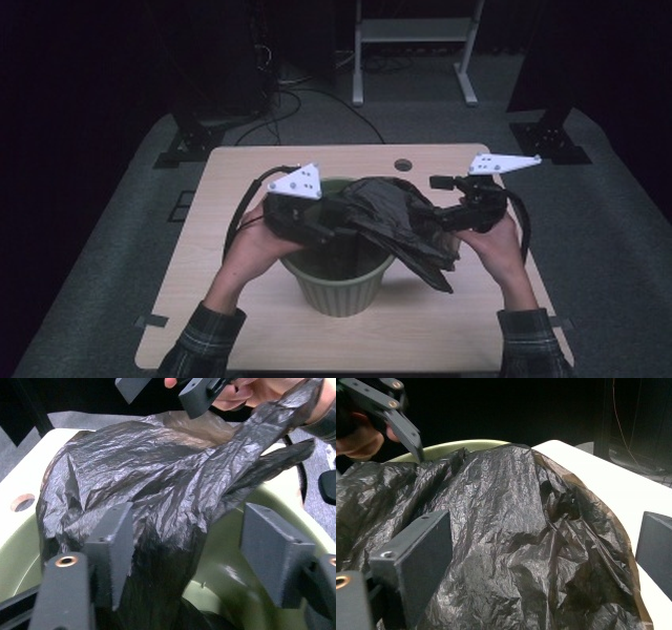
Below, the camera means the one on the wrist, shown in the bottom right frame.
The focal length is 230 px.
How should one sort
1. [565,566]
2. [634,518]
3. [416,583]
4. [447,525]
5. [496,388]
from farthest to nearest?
[496,388] → [634,518] → [565,566] → [447,525] → [416,583]

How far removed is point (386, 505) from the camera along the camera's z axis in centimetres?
15.4

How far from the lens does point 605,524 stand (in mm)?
142

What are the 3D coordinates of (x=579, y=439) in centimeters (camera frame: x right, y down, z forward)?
(54.5, -46.7, 161.0)

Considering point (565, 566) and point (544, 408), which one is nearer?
point (565, 566)

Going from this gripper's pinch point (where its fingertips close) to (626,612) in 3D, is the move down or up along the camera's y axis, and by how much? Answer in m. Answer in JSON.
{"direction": "down", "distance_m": 0.057}

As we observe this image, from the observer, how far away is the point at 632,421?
1.440m

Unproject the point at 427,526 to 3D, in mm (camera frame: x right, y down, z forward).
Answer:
(-24, 7, 76)

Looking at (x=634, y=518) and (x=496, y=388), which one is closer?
(x=634, y=518)

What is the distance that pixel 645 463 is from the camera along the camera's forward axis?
156.3 centimetres

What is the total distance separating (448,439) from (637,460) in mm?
1310

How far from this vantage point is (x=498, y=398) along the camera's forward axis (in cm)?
120.3

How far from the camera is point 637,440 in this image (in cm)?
149.8

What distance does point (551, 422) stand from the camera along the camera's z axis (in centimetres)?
142.9

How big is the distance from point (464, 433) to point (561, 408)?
63.6 centimetres

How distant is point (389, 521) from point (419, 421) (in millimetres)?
1073

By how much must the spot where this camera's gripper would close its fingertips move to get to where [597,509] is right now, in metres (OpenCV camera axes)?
(0.044, -0.003, 0.033)

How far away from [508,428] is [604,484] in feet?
3.082

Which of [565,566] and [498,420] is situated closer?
[565,566]

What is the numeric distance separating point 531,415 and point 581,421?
1.361 ft

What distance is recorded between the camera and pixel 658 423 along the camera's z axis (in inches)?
53.15

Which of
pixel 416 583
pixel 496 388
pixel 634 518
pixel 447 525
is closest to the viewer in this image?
pixel 416 583

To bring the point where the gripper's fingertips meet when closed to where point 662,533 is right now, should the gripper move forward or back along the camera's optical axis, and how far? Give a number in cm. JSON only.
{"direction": "back", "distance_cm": 3.3}

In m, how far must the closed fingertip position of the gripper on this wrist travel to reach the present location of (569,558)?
0.036

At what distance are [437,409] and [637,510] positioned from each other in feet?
3.313

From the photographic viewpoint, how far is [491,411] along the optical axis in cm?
122.3

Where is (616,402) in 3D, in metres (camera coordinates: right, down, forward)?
(0.732, -0.663, 1.431)
